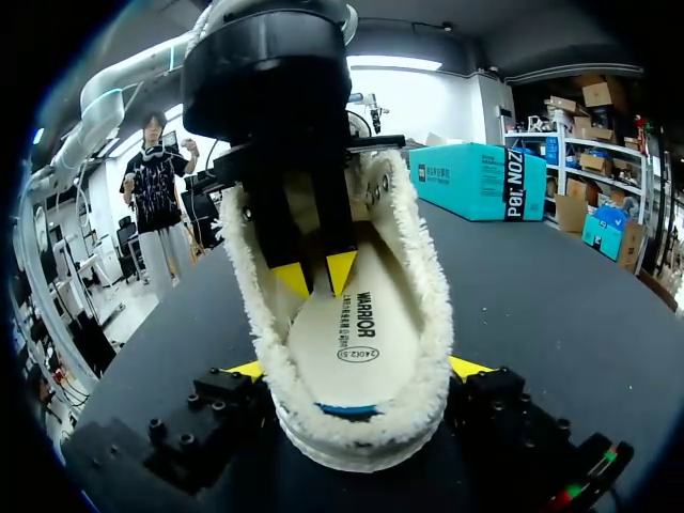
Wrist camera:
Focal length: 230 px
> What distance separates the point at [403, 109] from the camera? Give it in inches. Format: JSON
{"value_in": 101.6}
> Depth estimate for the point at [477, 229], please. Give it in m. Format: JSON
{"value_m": 0.329}
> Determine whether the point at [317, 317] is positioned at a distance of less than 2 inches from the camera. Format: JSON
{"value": false}
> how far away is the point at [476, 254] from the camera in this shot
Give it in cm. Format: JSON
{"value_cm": 24.0}
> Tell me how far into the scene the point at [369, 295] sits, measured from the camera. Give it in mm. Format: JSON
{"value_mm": 132}
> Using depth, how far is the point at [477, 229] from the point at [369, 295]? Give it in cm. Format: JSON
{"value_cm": 28.8}
